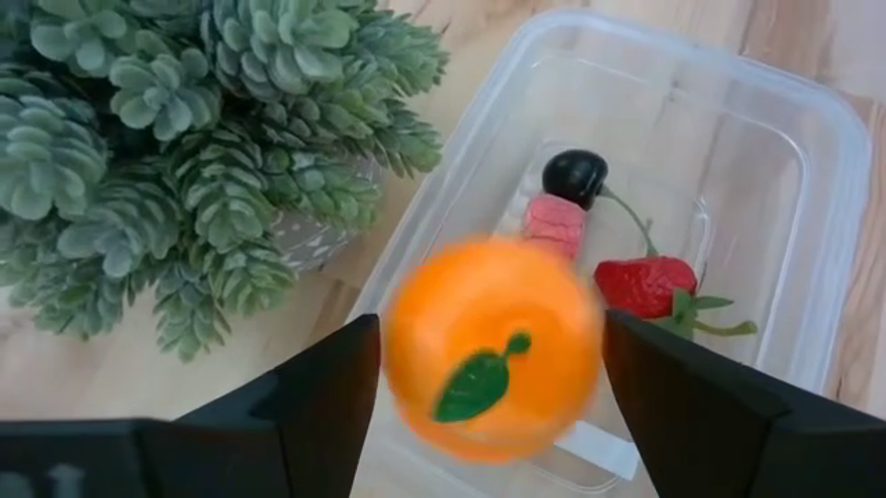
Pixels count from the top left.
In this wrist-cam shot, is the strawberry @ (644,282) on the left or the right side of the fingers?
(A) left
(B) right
(B)
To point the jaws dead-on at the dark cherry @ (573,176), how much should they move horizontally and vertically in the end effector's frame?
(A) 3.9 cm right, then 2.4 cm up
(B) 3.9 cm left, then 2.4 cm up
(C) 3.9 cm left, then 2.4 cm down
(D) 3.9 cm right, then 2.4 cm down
(A)
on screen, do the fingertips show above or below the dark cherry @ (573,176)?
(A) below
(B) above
(A)
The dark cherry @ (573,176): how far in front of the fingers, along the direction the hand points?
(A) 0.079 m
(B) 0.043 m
(A)
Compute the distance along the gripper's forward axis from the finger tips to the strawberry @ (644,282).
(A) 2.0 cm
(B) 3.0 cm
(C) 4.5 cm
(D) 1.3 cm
(C)
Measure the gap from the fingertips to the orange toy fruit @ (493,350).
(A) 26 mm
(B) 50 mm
(A)
